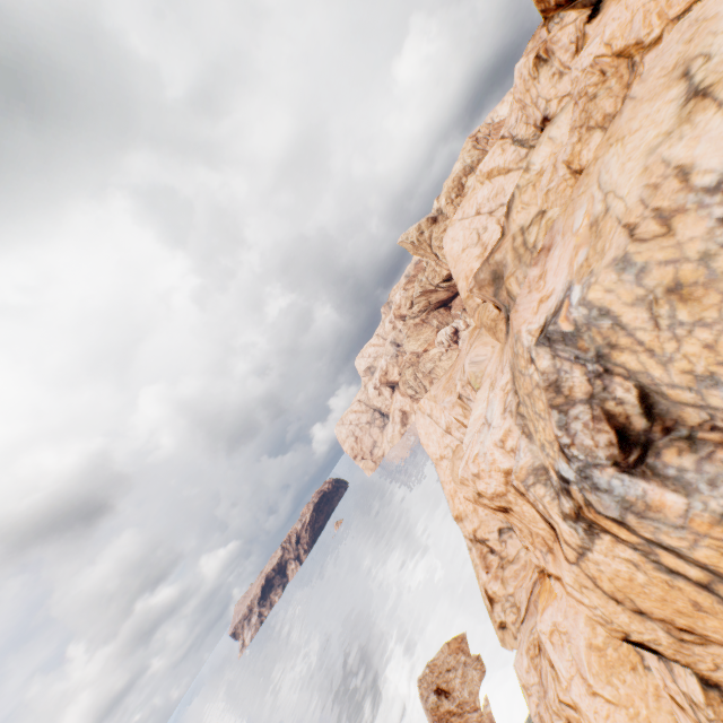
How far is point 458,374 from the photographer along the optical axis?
111ft

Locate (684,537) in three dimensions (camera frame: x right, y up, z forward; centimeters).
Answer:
(718, -391, 805)

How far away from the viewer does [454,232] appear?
1457 inches

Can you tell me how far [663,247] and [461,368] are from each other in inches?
1006

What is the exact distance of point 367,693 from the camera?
174 ft

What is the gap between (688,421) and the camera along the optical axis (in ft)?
27.6

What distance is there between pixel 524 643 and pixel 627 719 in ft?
31.0

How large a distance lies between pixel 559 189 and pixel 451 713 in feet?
151

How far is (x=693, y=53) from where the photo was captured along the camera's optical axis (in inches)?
298

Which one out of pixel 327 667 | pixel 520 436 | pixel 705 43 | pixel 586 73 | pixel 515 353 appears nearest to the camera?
pixel 705 43

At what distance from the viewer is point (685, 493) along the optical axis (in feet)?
25.9

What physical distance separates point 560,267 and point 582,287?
167 cm

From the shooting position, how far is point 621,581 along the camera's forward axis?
36.9 feet

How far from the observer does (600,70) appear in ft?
56.2

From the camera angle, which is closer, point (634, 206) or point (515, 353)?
point (634, 206)

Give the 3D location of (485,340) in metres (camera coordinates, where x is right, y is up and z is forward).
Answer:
(9.67, 1.63, 28.27)

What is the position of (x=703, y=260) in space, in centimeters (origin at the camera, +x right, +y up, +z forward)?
(614, 182, 649)

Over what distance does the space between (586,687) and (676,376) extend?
1870 cm

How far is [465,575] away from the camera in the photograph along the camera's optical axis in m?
49.3

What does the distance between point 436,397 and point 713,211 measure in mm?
31338

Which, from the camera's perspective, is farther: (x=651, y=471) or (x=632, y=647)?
(x=632, y=647)

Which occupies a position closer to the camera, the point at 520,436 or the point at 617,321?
the point at 617,321

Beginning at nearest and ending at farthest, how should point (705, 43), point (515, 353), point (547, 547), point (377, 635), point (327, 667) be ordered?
point (705, 43) < point (515, 353) < point (547, 547) < point (377, 635) < point (327, 667)
